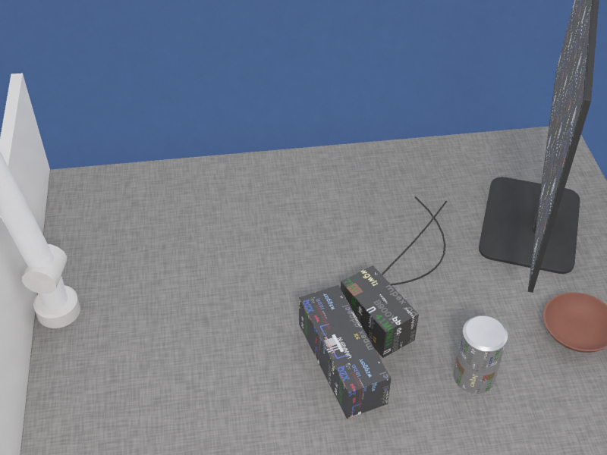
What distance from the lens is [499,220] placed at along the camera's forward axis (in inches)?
62.85

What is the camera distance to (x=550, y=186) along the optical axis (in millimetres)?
1267

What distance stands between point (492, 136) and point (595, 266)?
381 mm

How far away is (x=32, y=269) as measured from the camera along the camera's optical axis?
4.393 ft

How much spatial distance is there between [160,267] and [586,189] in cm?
83.0

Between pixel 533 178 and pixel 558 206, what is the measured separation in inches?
21.15

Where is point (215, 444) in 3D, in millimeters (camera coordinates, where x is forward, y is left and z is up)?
(1284, 131, -325)

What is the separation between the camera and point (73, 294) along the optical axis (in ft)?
4.722

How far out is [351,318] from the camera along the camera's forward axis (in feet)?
4.451

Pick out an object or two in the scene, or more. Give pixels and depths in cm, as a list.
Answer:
- bowl (577, 321): 144.0 cm
- box (344, 352): 131.2 cm
- monitor (521, 196): 164.1 cm
- can (479, 354): 126.8 cm

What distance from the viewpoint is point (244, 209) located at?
1.629 metres

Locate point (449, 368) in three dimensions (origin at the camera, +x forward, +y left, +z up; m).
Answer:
(1.380, -0.235, -0.226)

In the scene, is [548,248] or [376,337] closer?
[376,337]

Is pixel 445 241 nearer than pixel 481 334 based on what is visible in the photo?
No

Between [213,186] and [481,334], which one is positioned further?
[213,186]

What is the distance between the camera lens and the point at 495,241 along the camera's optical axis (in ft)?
5.115

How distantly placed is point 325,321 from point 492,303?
312 millimetres

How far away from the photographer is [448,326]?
1438mm
